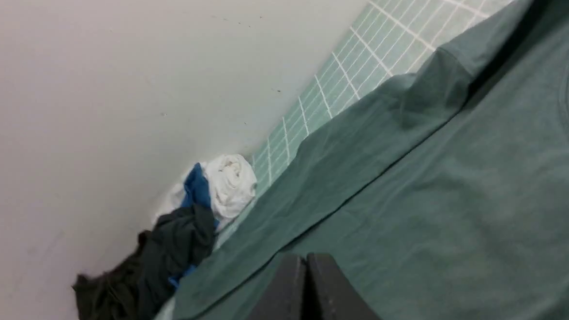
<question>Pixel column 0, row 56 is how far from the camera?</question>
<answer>The camera is 717 mm from pixel column 0, row 56.</answer>
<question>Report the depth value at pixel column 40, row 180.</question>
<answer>Roughly 851 mm.</answer>
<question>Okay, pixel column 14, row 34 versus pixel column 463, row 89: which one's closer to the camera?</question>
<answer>Looks like pixel column 463, row 89.</answer>
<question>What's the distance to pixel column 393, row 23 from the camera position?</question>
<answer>It's 602 mm away.</answer>
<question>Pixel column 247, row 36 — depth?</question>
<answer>Its depth is about 752 mm.</answer>
